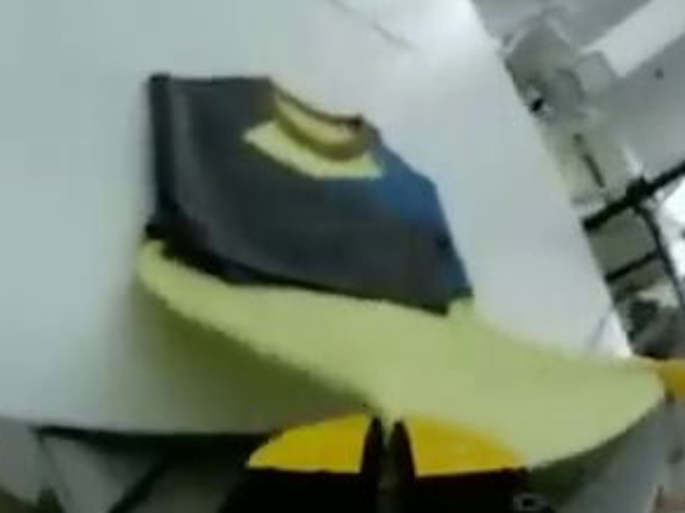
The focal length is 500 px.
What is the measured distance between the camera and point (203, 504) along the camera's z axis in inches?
9.70

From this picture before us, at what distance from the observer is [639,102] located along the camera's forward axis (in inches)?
180.32

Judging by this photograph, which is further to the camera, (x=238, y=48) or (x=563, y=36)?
(x=563, y=36)

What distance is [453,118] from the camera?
2.415 feet

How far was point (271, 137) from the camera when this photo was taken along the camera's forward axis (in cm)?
42.1

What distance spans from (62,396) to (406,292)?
0.983ft

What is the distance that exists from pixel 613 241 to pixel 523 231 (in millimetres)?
1787

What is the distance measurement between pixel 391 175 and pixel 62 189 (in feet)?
1.113

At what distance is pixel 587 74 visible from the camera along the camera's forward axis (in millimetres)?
3519

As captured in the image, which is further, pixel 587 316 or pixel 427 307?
pixel 587 316

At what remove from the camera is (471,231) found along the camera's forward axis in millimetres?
599

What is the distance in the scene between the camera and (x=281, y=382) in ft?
1.048

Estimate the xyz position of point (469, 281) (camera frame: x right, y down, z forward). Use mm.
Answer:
(137, 28, 530)

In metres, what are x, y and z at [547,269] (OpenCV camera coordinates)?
(0.306, 0.024, 0.709)

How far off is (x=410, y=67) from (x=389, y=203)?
33.5 centimetres

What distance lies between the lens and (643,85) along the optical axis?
4.549m

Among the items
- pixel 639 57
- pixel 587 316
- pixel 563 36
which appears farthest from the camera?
pixel 639 57

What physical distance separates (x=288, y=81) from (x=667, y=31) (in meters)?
4.805

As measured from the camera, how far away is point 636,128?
460.0 centimetres

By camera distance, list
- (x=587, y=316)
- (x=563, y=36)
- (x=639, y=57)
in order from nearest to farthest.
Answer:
1. (x=587, y=316)
2. (x=563, y=36)
3. (x=639, y=57)

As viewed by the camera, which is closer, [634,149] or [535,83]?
[535,83]

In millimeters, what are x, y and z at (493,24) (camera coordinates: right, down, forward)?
(806, -1247, 2409)

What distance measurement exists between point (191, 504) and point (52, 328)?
119 millimetres
